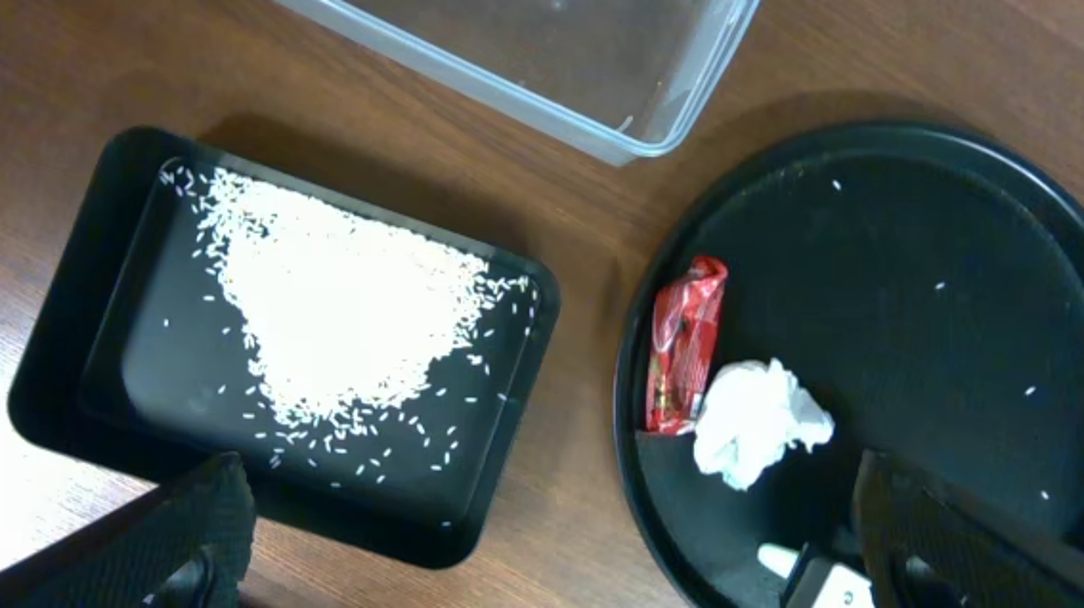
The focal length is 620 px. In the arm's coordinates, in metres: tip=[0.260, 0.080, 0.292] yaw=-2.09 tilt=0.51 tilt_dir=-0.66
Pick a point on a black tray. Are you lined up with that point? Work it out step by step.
Black tray: pixel (117, 404)
Spot straight below the gripper: (519, 343)
Error right in the picture ≈ -0.242 m
Error up in the picture ≈ -0.037 m
Picture right, in the arm's axes = (cos(yaw), sin(yaw)) = (cos(-2.09), sin(-2.09)) = (-0.496, -0.868)
Picture up, in the arm's axes = (-sin(yaw), cos(yaw)) = (0.868, -0.496)
Move = error right * picture right + error up * picture up = -0.242 * (-0.496, -0.868) + (-0.037) * (0.868, -0.496) = (0.088, 0.228) m
New position = tip + move = (0.260, 0.080) + (0.088, 0.228) = (0.348, 0.308) m
Length of the move = sqrt(0.088^2 + 0.228^2) = 0.244 m
Lined up (within 0.02 m)? 0.244 >= 0.02, so no
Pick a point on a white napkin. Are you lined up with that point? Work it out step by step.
White napkin: pixel (761, 415)
Spot straight below the gripper: (519, 343)
Error right in the picture ≈ 0.145 m
Error up in the picture ≈ -0.042 m
Picture right, in the arm's axes = (cos(yaw), sin(yaw)) = (cos(-2.09), sin(-2.09)) = (-0.496, -0.868)
Picture up, in the arm's axes = (-sin(yaw), cos(yaw)) = (0.868, -0.496)
Move = error right * picture right + error up * picture up = 0.145 * (-0.496, -0.868) + (-0.042) * (0.868, -0.496) = (-0.108, -0.105) m
New position = tip + move = (0.260, 0.080) + (-0.108, -0.105) = (0.152, -0.025) m
Length of the move = sqrt((-0.108)^2 + (-0.105)^2) = 0.151 m
Lined up (within 0.02 m)? 0.151 >= 0.02, so no
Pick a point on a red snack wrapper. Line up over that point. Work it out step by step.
Red snack wrapper: pixel (681, 337)
Spot straight below the gripper: (519, 343)
Error right in the picture ≈ 0.099 m
Error up in the picture ≈ 0.005 m
Picture right, in the arm's axes = (cos(yaw), sin(yaw)) = (cos(-2.09), sin(-2.09)) = (-0.496, -0.868)
Picture up, in the arm's axes = (-sin(yaw), cos(yaw)) = (0.868, -0.496)
Move = error right * picture right + error up * picture up = 0.099 * (-0.496, -0.868) + 0.005 * (0.868, -0.496) = (-0.045, -0.088) m
New position = tip + move = (0.260, 0.080) + (-0.045, -0.088) = (0.215, -0.008) m
Length of the move = sqrt((-0.045)^2 + (-0.088)^2) = 0.099 m
Lined up already (within 0.02 m)? 0.099 >= 0.02, so no
